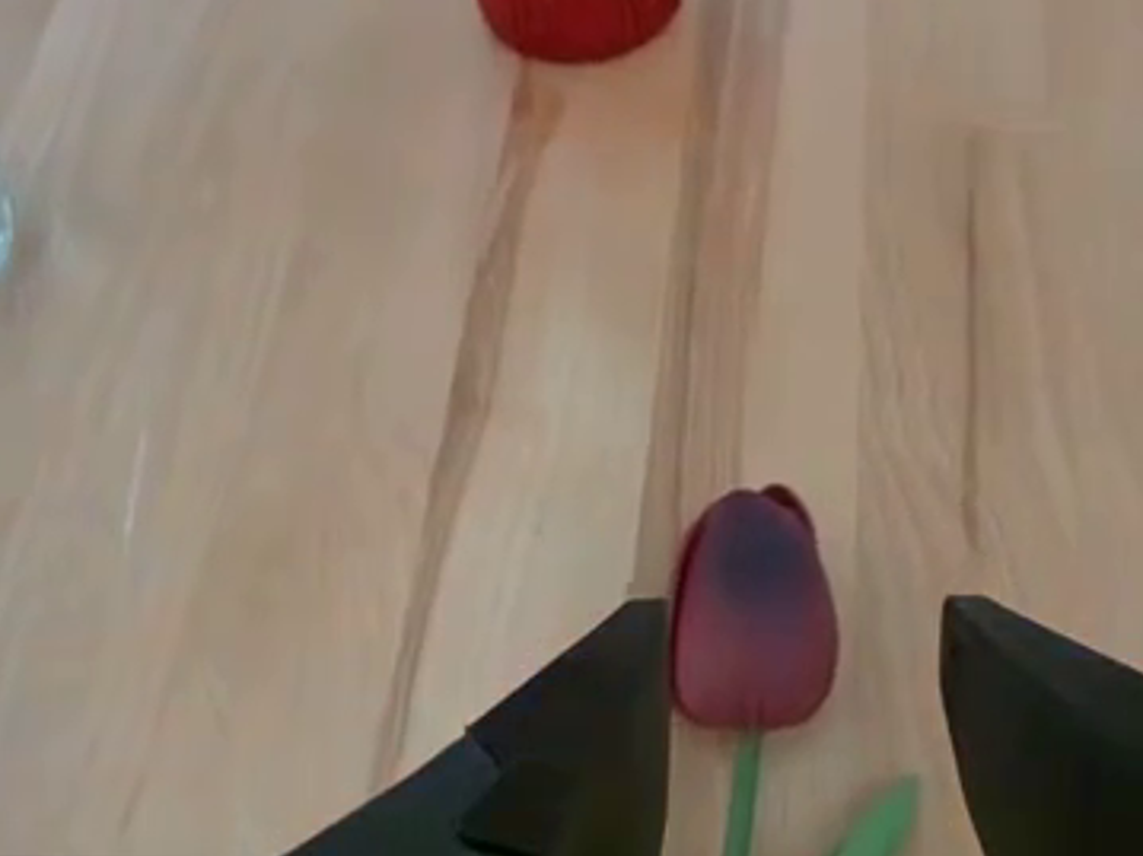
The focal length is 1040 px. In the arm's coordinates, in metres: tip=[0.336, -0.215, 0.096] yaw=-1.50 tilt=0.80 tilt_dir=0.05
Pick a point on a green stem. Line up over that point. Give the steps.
Green stem: pixel (740, 828)
Going straight down, the gripper lands at: (742, 804)
Offset right in the image ~ 0.000 m
Offset up in the image ~ -0.004 m
Image right, in the arm's axes = (cos(yaw), sin(yaw)) = (cos(-1.50), sin(-1.50)) = (0.071, -0.997)
Image up, in the arm's axes = (-sin(yaw), cos(yaw)) = (0.997, 0.071)
Move = offset right * image right + offset up * image up = 0.000 * (0.071, -0.997) + (-0.004) * (0.997, 0.071) = (-0.004, 0.000) m
Target = tip + move = (0.336, -0.215) + (-0.004, 0.000) = (0.332, -0.215) m
Distance to move = sqrt((-0.004)**2 + 0.000**2) = 0.004 m
Lined up before the move (within 0.02 m)? 0.004 < 0.02, so yes
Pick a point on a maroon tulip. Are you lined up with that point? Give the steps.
Maroon tulip: pixel (752, 606)
Going straight down, the gripper lands at: (742, 804)
Offset right in the image ~ 0.000 m
Offset up in the image ~ 0.030 m
Image right, in the arm's axes = (cos(yaw), sin(yaw)) = (cos(-1.50), sin(-1.50)) = (0.071, -0.997)
Image up, in the arm's axes = (-sin(yaw), cos(yaw)) = (0.997, 0.071)
Move = offset right * image right + offset up * image up = 0.000 * (0.071, -0.997) + 0.030 * (0.997, 0.071) = (0.030, 0.002) m
Target = tip + move = (0.336, -0.215) + (0.030, 0.002) = (0.366, -0.213) m
Distance to move = sqrt(0.030**2 + 0.002**2) = 0.030 m
Lined up (within 0.02 m)? 0.030 >= 0.02, so no
